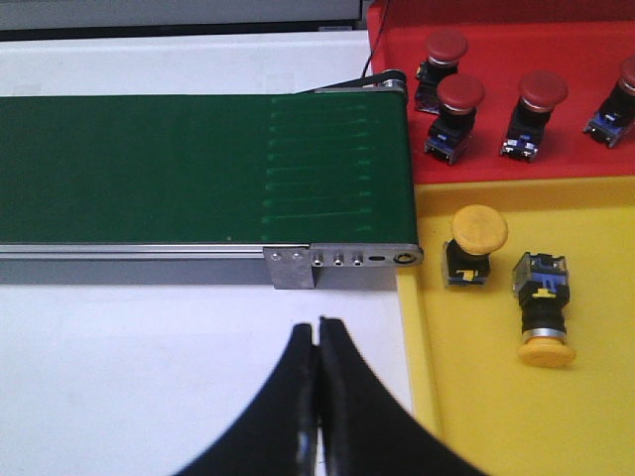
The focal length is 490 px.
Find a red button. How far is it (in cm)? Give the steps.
Position in the image: (461, 91)
Edge pixels: (438, 91), (483, 91)
Apparent size = 483 - 438 = 45 px
True size ≈ 3.6 cm
Distance from the camera = focal length * true size / apparent size = 490 * 3.6 / 45 = 39.2 cm
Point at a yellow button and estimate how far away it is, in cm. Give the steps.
Position in the image: (479, 228)
Edge pixels: (451, 229), (507, 229)
Apparent size = 507 - 451 = 56 px
True size ≈ 3.7 cm
Distance from the camera = focal length * true size / apparent size = 490 * 3.7 / 56 = 32.4 cm
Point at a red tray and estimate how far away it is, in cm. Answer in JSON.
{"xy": [580, 50], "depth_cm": 53.0}
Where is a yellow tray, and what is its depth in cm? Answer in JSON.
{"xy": [519, 418], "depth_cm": 34.4}
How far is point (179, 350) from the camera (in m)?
0.39
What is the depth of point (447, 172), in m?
0.42
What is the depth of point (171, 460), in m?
0.34
